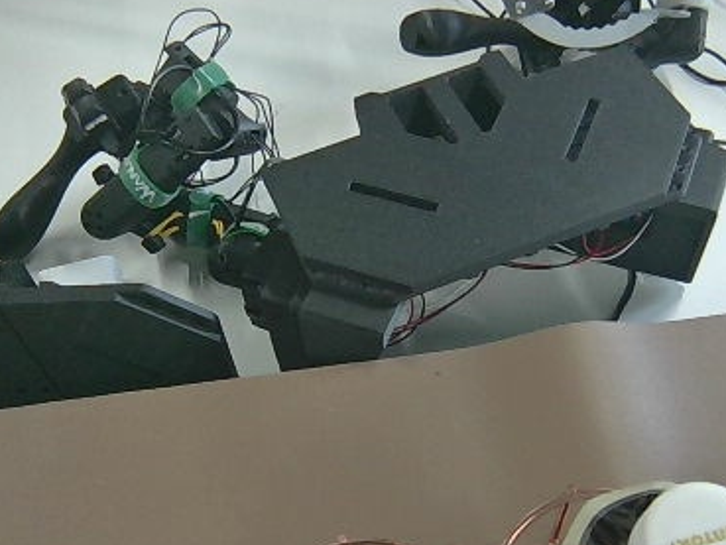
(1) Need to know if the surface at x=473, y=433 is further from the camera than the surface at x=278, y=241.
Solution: Nope.
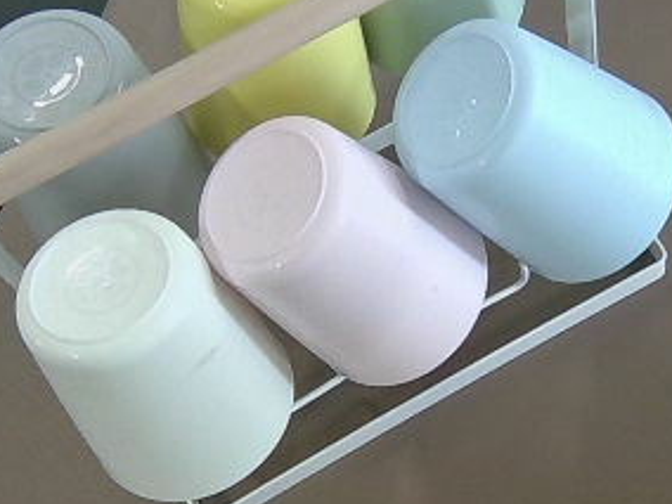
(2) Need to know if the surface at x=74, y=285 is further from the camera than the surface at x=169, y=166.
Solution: Nope.
